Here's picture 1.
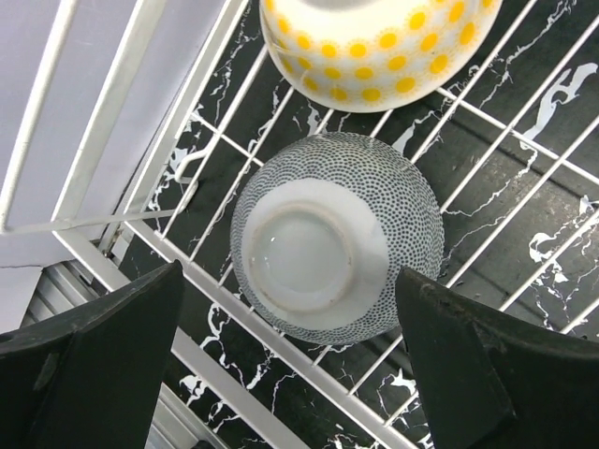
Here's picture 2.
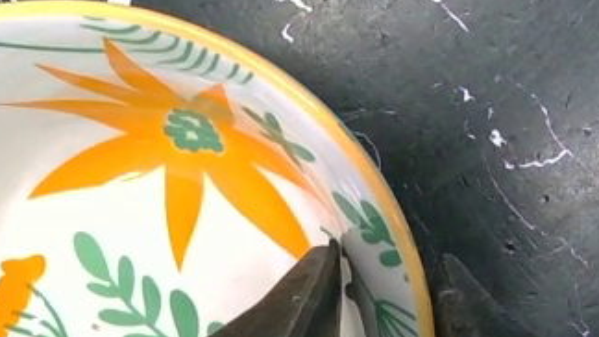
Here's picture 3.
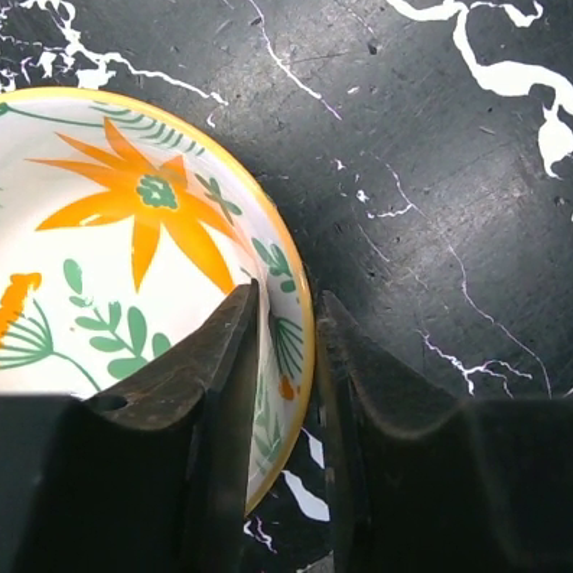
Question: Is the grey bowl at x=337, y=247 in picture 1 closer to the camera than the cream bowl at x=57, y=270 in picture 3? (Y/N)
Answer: Y

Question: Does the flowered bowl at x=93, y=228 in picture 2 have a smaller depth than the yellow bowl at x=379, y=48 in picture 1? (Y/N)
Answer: N

